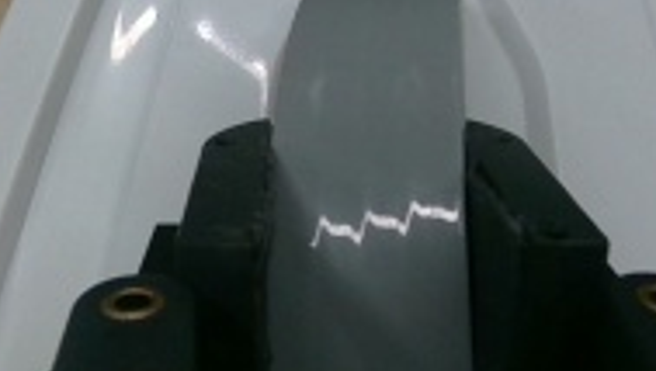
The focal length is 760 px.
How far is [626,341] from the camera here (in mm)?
69

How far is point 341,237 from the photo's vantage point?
0.308 feet

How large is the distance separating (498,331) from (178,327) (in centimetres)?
3.6

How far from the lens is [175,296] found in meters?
0.07

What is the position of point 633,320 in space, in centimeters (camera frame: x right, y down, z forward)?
(2.7, 1.2, 7.0)

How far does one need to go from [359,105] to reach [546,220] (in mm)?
33

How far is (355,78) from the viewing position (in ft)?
0.36

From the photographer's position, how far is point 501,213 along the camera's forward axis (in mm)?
84

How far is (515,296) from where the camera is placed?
3.12 inches

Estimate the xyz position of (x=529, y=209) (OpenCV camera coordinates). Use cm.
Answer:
(2.2, 0.2, 8.3)

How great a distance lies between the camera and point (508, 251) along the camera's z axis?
0.264 ft

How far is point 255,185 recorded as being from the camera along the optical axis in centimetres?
8.7

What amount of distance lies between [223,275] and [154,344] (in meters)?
0.01

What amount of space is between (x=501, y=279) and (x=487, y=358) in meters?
0.01

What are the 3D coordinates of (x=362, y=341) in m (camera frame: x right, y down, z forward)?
(0.004, 0.018, 0.091)

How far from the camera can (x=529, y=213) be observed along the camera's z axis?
8.2cm
